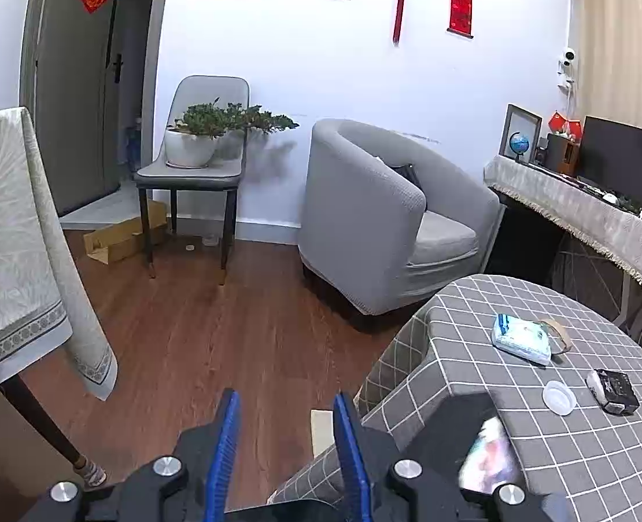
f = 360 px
The distance between the camera and the spot at pixel (x=95, y=429) comes out to 66 cm.
Straight-line distance, the spot at pixel (x=396, y=149) to the spot at pixel (x=205, y=40): 103 cm.
As the crow flies, the spot at pixel (x=158, y=474) to the spot at pixel (x=206, y=194) is 176 cm.
The distance from the spot at pixel (x=70, y=469) to the spot at pixel (x=568, y=151) is 241 cm.
The range from the camera to the spot at pixel (x=70, y=469) is 54 cm.
